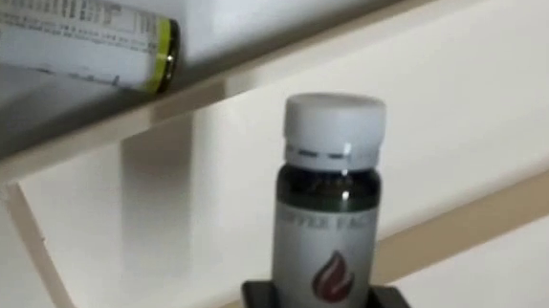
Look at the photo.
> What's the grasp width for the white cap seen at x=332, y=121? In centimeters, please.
2.1 cm
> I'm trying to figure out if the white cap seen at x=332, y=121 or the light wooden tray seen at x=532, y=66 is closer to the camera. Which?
the white cap
